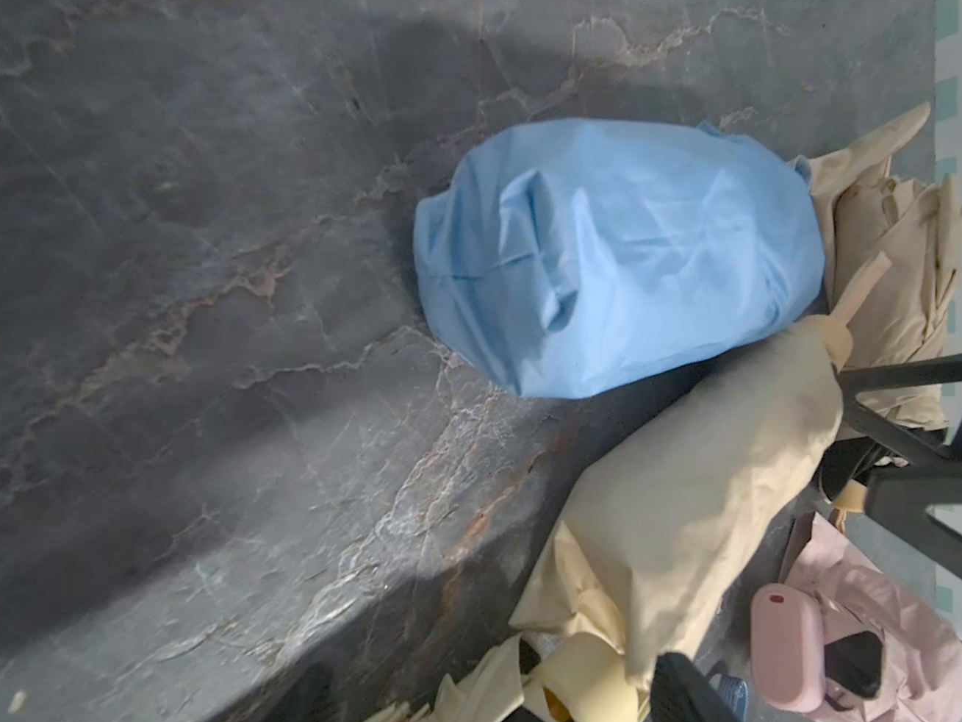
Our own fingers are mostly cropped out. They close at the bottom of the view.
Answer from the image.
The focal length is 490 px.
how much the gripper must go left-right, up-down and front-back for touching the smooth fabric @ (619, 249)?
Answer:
1.1 inches to the right; 2.7 inches up; 2.1 inches forward
